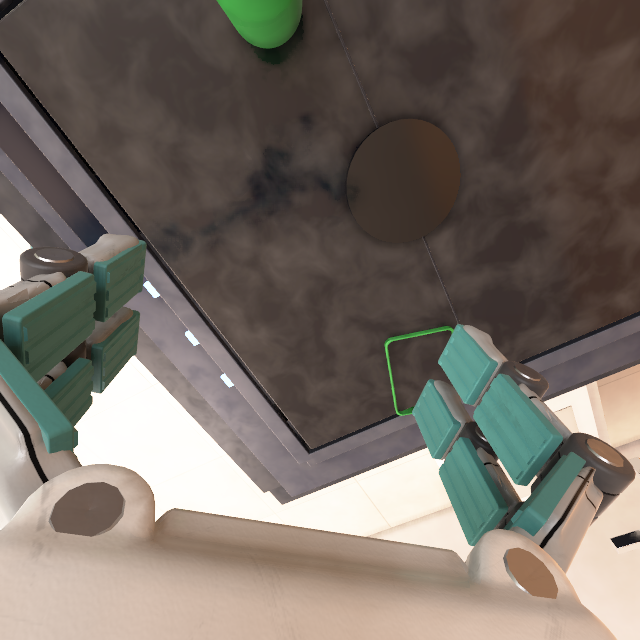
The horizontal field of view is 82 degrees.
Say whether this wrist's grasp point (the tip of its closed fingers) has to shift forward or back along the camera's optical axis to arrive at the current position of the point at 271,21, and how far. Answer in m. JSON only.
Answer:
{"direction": "forward", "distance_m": 0.101}

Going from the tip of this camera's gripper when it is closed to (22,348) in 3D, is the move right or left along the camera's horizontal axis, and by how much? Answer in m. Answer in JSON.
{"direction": "left", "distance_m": 0.052}

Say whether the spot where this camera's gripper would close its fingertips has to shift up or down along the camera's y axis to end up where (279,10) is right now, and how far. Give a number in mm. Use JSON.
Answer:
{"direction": "up", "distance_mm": 208}

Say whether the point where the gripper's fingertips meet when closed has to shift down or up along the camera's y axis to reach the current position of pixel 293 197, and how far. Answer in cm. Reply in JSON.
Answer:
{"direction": "up", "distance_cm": 13.7}

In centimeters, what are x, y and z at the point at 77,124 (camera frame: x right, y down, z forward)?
(-23.2, -18.7, 35.3)

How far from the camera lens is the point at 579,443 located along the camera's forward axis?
0.092 m

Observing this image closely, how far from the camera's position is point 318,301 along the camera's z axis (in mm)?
447

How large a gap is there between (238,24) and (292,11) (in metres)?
0.040

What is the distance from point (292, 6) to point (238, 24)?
42 mm

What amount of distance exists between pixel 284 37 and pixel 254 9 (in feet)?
0.295

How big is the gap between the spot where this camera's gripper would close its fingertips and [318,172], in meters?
0.281

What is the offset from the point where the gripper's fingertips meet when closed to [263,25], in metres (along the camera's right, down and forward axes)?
(-0.030, -0.210, 0.105)

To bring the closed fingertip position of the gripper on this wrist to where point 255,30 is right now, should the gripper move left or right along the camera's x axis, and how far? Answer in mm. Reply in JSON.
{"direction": "left", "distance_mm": 37}

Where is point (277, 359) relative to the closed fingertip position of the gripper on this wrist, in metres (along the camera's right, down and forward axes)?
(-0.047, 0.045, 0.336)

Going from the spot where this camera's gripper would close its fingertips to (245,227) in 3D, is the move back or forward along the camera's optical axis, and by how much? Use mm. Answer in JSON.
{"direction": "forward", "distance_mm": 255}

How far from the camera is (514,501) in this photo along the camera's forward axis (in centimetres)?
11.1

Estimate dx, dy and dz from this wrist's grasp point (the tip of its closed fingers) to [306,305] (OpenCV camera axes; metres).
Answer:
(-0.007, -0.025, 0.301)

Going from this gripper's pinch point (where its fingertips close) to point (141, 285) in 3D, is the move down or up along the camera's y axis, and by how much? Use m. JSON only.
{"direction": "up", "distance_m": 0.019}

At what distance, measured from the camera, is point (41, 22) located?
0.317 m

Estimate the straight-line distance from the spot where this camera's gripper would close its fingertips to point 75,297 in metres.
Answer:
0.078
